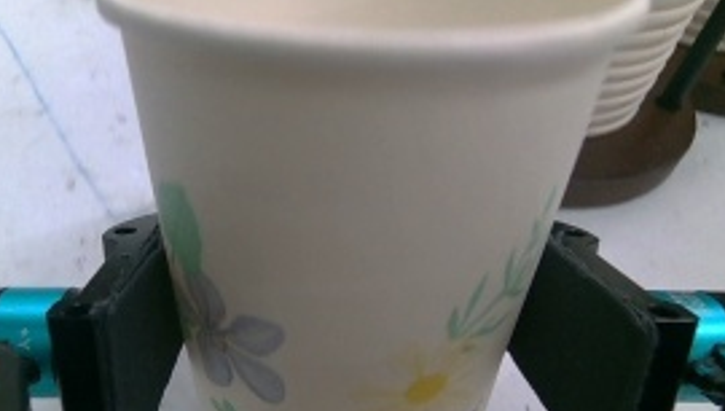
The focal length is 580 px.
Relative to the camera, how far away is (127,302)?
72mm

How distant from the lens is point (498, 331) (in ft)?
0.265

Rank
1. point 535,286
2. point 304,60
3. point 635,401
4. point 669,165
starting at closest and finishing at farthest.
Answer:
point 304,60 < point 635,401 < point 535,286 < point 669,165

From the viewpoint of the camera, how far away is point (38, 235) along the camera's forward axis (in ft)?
0.482

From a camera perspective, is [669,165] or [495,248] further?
[669,165]

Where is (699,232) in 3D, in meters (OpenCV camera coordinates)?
(0.098, 0.008, 0.183)

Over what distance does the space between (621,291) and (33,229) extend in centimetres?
14.0

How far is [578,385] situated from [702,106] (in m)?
0.184

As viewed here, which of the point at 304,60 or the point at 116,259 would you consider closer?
the point at 304,60

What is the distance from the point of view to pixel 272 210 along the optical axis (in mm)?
66

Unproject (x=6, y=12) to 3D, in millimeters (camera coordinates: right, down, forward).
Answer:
(-144, -79, 226)

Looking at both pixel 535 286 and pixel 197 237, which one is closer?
pixel 197 237

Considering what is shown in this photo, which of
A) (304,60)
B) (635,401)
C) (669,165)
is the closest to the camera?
(304,60)

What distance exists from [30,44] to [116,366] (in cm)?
19.0

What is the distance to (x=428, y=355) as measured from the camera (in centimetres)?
7.4

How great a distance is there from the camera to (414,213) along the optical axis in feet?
0.229

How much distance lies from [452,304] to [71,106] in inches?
6.53

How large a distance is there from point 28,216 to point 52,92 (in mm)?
60

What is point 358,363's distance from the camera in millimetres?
71

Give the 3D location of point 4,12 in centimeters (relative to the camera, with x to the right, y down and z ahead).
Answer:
(-14.5, -7.9, 22.6)

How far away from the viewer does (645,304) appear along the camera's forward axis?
7.5 cm

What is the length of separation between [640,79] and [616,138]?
18 mm

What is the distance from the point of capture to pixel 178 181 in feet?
0.215
